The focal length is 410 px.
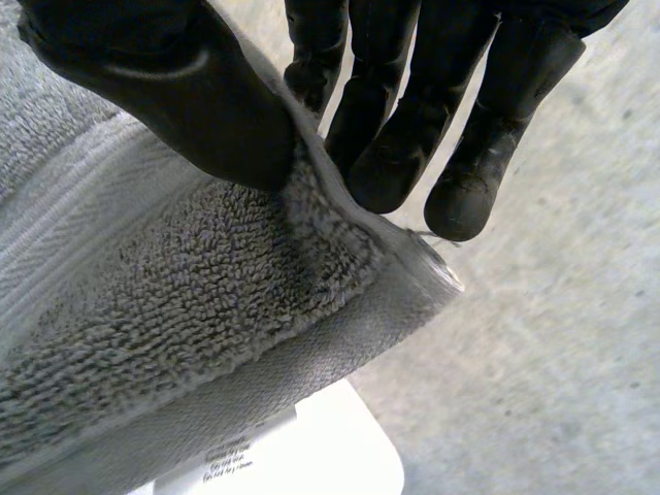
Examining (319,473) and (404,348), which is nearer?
(319,473)

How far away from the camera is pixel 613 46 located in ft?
1.741

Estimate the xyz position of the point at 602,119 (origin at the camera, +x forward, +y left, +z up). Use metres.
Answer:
(0.544, -0.374, 0.169)

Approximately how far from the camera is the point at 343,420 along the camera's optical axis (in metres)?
0.671

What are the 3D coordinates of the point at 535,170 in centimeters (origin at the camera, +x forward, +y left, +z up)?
(58.8, -30.5, 10.7)

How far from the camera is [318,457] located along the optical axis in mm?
572

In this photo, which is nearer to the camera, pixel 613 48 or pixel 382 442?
pixel 613 48

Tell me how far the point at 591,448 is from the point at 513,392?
12.8 cm

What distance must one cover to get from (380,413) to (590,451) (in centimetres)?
32.7

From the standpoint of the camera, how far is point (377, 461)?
2.207ft

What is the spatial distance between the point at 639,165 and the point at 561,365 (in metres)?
0.302

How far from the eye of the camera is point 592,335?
58.1 cm

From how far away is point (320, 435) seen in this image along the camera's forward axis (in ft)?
1.972

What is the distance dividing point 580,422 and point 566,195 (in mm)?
339

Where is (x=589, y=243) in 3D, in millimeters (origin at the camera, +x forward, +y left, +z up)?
(569, -371, 0)

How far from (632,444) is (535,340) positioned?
0.619 ft

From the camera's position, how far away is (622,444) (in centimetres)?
58.3

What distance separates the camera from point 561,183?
0.575 meters

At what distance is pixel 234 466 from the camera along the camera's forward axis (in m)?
0.460

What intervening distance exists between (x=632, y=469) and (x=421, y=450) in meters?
0.306
